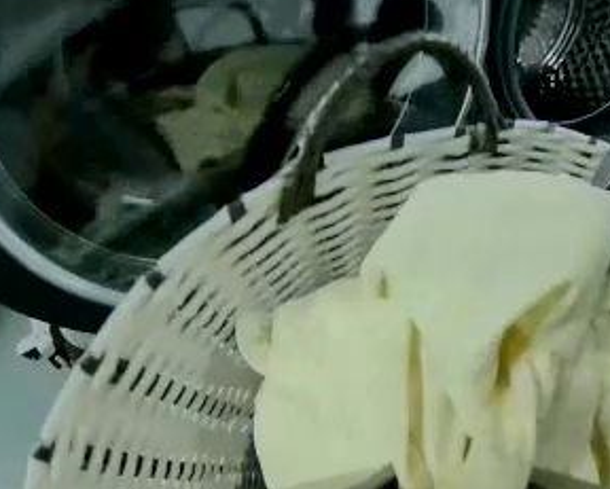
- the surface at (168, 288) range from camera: 0.132m
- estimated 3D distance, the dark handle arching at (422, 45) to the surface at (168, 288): 0.152m
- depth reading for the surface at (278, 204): 0.151m
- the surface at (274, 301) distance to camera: 0.182m
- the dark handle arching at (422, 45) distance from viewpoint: 0.137m
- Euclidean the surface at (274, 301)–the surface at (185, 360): 0.056m
